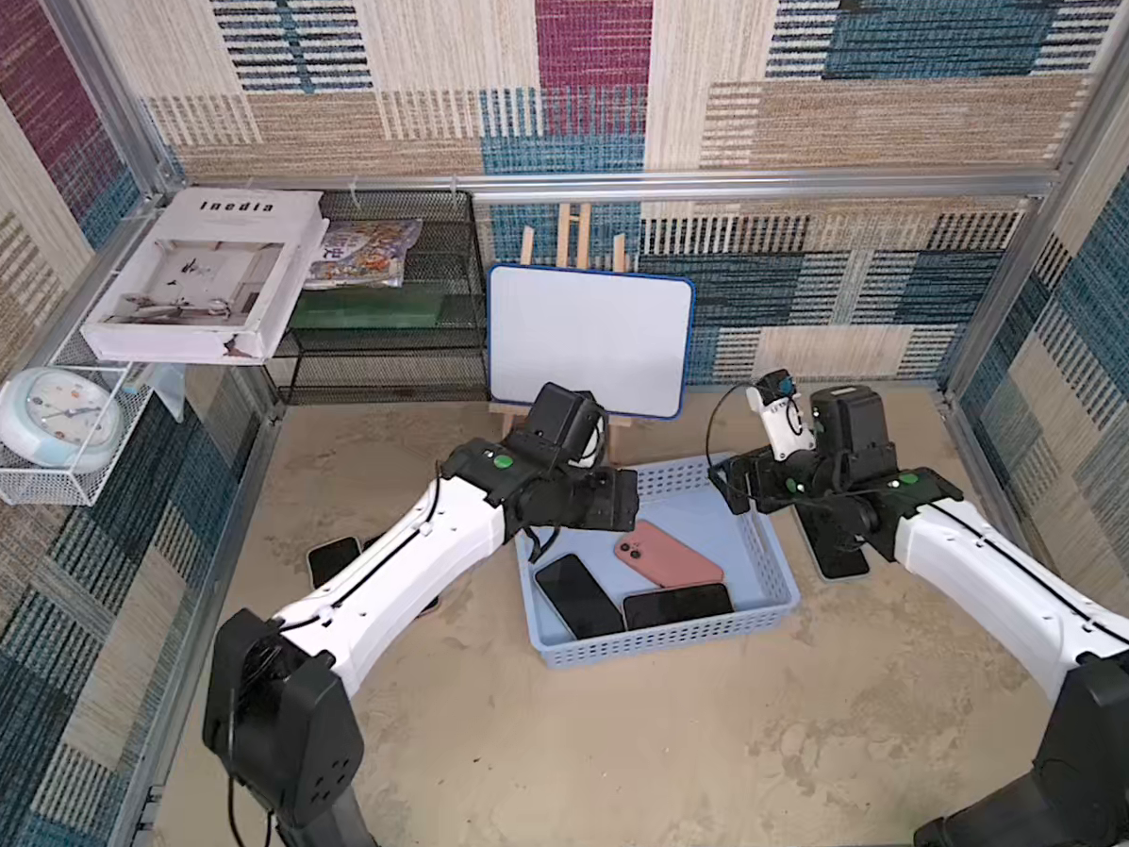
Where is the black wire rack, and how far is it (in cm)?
(419, 339), 117.1 cm
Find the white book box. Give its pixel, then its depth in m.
(220, 273), 0.767 m
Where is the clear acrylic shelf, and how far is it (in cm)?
(54, 487), 67.3 cm
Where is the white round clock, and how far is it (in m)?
(67, 422), 0.677 m
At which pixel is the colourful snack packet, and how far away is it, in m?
(361, 251), 0.865 m
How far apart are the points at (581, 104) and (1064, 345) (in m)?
0.731
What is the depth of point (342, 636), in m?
0.463
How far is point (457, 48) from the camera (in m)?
0.832
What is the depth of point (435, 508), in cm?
54.8
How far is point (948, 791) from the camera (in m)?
0.832
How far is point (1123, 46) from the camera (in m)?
0.829
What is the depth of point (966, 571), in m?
0.546
